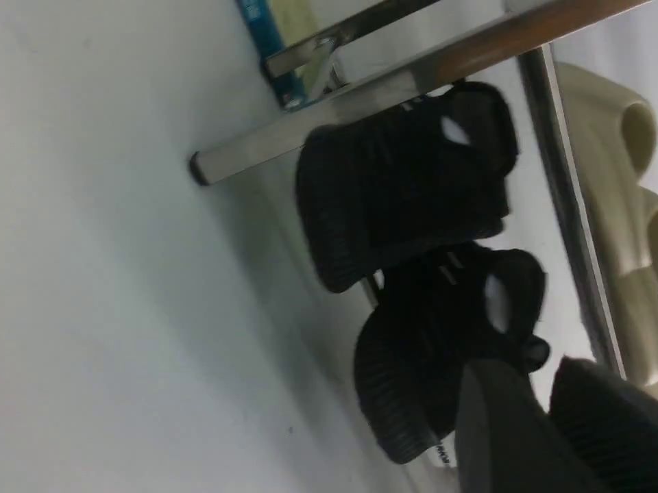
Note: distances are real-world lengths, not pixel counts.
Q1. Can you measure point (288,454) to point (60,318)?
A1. About 22 cm.

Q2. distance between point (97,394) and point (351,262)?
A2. About 18 cm.

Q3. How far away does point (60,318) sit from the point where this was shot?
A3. About 25 cm.

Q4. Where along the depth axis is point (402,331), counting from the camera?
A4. About 42 cm.

